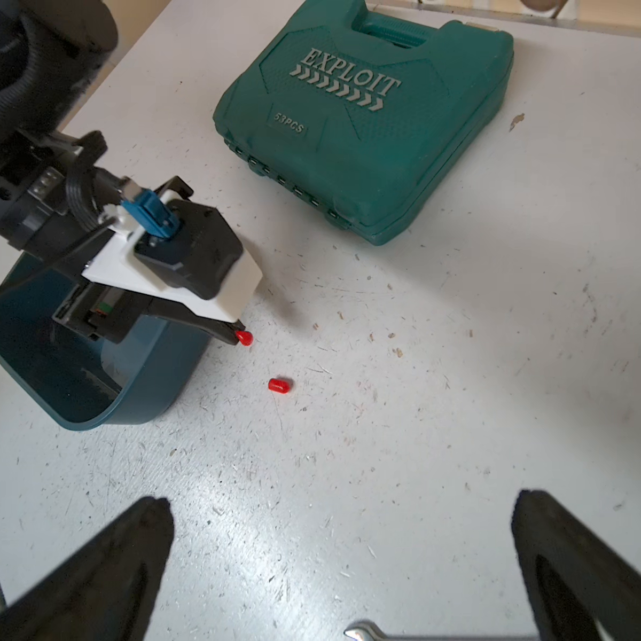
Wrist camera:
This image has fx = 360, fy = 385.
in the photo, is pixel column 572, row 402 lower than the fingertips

No.

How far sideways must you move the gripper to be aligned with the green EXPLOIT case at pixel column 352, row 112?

Right by 1.3 centimeters.

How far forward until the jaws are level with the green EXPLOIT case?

Approx. 28.9 centimeters.

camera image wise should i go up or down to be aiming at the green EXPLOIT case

Up.

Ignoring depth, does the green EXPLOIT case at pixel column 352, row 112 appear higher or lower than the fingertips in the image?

Higher.

